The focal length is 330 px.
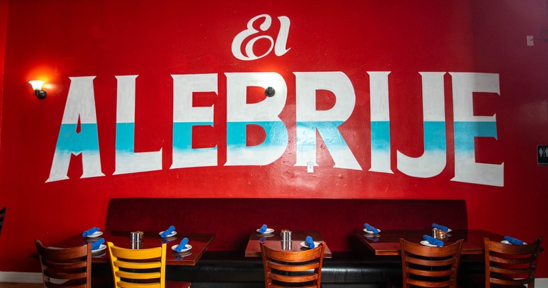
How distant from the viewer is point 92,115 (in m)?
3.98

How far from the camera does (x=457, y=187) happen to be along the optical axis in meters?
3.82

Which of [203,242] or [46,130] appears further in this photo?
[46,130]

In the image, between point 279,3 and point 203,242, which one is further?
point 279,3

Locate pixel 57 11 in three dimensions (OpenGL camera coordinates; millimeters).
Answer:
(-2673, 1640, -4113)

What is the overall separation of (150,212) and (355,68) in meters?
2.89

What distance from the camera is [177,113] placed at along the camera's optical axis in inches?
154

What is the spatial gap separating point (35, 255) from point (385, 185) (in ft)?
11.3

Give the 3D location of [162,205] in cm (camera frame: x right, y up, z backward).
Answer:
(-127, -70, -379)

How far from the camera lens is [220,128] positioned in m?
3.89

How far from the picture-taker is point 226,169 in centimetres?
389

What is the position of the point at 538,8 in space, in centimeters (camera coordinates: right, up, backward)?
(313, 160, -393)

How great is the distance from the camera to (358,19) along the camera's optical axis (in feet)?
13.0

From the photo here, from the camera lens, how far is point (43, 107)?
4043mm

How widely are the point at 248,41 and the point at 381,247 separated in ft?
8.82

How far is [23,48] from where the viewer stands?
13.5 ft

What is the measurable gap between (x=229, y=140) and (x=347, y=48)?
69.7 inches

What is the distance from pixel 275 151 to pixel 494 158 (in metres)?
2.51

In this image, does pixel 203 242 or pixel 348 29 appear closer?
pixel 203 242

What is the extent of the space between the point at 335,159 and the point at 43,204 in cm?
352

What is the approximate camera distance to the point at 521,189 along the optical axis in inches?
149
